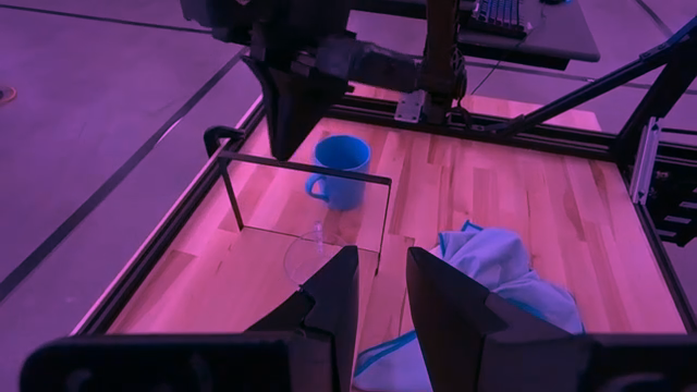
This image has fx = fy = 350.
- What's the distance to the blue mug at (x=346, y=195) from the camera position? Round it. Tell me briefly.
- I'd say 57 centimeters.
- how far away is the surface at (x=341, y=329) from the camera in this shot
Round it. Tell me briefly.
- Somewhere near 6 centimeters.
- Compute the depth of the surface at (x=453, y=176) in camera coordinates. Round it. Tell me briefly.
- About 65 centimeters from the camera.
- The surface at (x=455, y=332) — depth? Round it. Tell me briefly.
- The depth is 7 centimeters.
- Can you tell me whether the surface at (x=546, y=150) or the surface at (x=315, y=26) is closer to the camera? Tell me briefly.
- The surface at (x=315, y=26) is nearer.
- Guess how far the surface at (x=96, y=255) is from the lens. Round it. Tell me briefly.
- It's about 146 centimeters away.
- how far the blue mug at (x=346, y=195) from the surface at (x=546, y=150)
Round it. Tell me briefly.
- Close to 43 centimeters.
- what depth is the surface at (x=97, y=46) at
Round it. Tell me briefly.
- Looks like 277 centimeters.
